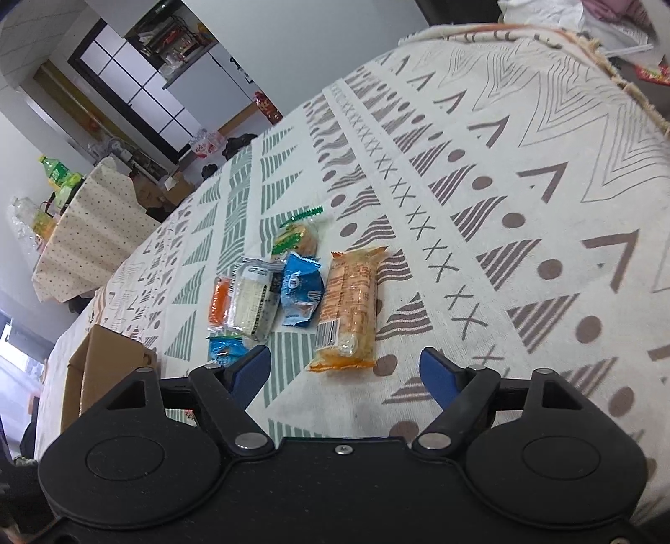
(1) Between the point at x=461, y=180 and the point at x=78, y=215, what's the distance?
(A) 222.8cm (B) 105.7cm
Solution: B
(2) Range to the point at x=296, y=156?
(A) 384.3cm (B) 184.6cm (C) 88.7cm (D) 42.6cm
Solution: D
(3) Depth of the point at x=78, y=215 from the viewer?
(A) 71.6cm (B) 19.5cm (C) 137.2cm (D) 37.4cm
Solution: A
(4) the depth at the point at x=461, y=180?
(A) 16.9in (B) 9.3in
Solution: B
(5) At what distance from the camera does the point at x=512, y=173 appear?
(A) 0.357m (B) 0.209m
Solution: B
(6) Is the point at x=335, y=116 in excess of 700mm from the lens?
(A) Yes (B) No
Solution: B
